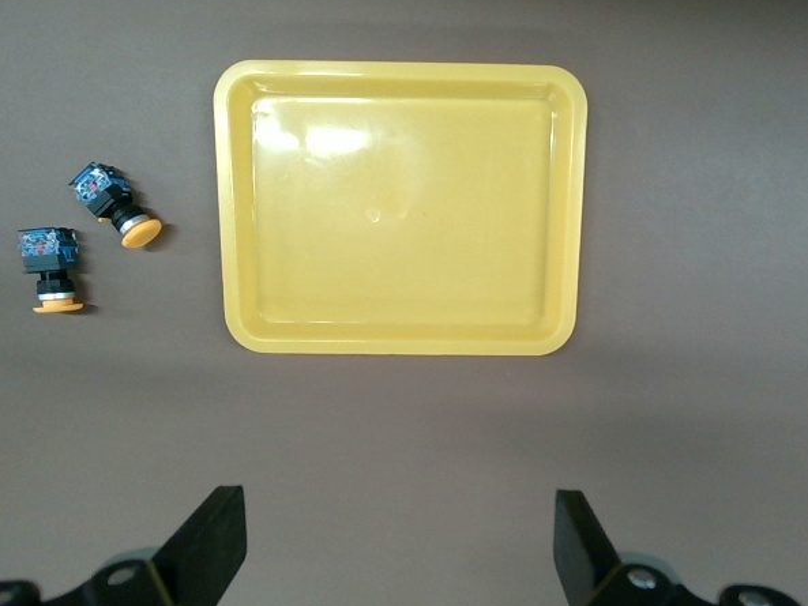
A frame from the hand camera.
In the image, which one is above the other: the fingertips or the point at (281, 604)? The fingertips
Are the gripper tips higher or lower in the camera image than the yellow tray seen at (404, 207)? Lower
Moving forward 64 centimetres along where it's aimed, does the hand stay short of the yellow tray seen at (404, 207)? No
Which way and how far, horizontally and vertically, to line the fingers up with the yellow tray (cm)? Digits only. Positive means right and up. (-2.0, +11.8)
